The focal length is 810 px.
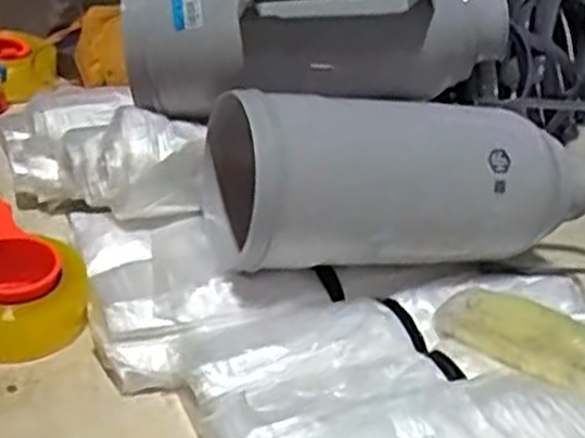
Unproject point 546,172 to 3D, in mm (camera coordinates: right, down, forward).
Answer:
(230, -42, 735)

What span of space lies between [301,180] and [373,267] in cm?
14.2

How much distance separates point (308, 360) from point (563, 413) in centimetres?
19.2

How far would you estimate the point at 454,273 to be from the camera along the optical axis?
77.1 cm

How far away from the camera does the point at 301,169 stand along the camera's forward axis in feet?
2.10

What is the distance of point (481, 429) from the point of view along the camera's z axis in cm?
55.6

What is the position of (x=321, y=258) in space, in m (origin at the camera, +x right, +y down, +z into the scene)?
(0.025, 0.034, 0.697)

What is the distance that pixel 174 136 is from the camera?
759mm

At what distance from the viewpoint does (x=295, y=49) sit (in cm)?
75.7

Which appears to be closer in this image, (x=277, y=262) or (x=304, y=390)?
(x=304, y=390)

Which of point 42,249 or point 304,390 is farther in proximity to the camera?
point 42,249

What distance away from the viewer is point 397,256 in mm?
731

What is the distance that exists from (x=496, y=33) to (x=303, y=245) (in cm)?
27.6

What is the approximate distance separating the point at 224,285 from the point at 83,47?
0.46 metres

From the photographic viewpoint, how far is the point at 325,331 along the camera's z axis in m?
0.67

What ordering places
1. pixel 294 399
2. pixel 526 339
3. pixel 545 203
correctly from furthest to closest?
pixel 545 203, pixel 526 339, pixel 294 399

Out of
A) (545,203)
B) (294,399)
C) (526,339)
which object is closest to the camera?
(294,399)

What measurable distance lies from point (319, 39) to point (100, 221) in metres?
0.27

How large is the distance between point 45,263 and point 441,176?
1.108 ft

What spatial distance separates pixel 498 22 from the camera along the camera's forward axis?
747 millimetres

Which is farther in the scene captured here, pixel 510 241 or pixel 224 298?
pixel 510 241

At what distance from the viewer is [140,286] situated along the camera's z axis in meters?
0.71

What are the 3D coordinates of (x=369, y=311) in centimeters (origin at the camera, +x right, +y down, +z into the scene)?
(6.6, 8.0, 69.7)
